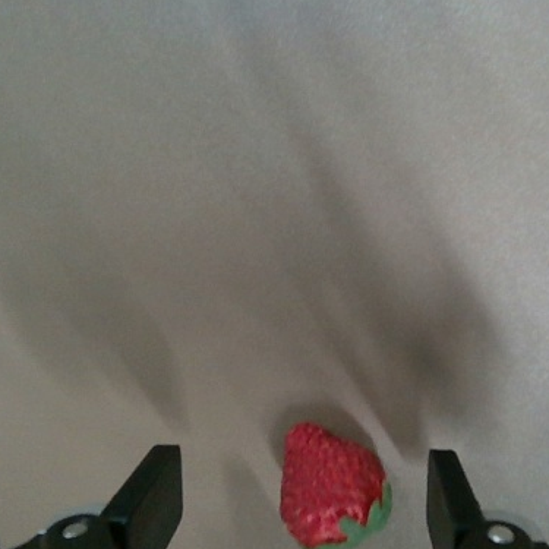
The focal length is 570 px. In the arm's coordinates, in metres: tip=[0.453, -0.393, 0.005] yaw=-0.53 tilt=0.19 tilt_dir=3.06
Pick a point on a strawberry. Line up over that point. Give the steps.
Strawberry: pixel (331, 485)
Where the gripper would land: (304, 493)
Offset right in the image ≈ 0.010 m
Offset up in the image ≈ 0.007 m
Image right, in the arm's axes = (cos(yaw), sin(yaw)) = (cos(-0.53), sin(-0.53)) = (0.863, -0.506)
Image up, in the arm's axes = (-sin(yaw), cos(yaw)) = (0.506, 0.863)
Move = offset right × image right + offset up × image up = 0.010 × (0.863, -0.506) + 0.007 × (0.506, 0.863) = (0.012, 0.001) m
Target = tip + move = (0.453, -0.393) + (0.012, 0.001) = (0.465, -0.392) m
Distance to move = √(0.012² + 0.001²) = 0.012 m
Lined up before moving (within 0.02 m)? 0.012 < 0.02, so yes
